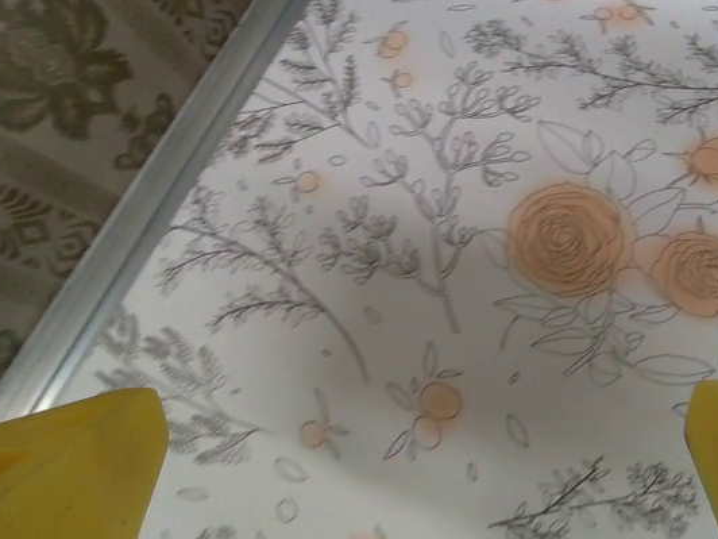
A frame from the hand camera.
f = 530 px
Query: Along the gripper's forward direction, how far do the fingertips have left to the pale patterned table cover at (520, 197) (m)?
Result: 0.096
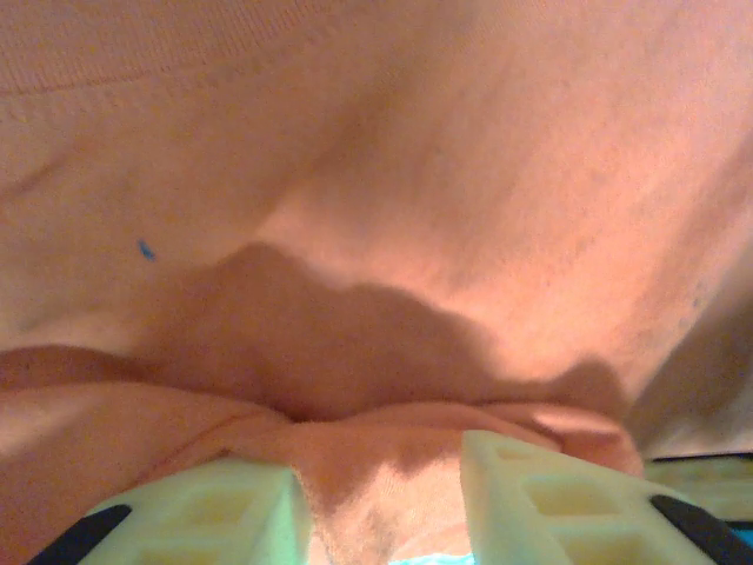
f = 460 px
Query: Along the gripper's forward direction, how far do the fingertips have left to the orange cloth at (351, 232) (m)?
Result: 0.029
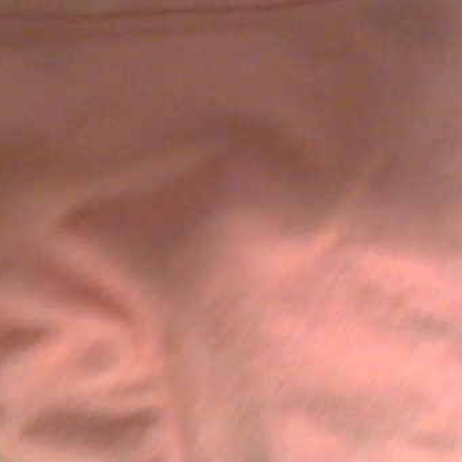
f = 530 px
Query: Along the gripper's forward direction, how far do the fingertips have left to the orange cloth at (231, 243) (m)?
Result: 0.029
